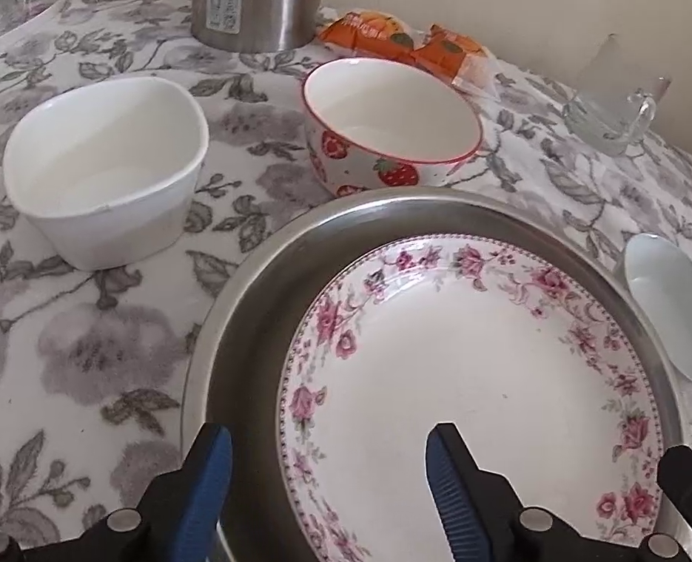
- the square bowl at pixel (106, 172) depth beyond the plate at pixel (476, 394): 6.3 cm.
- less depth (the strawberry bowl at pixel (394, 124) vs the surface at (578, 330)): The surface at (578, 330).
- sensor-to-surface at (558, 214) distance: 33.2 cm.
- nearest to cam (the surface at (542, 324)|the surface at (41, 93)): The surface at (542, 324).
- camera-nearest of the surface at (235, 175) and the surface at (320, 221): The surface at (320, 221).
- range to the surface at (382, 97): 30.9 cm.
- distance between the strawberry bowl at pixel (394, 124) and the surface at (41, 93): 30.1 cm.
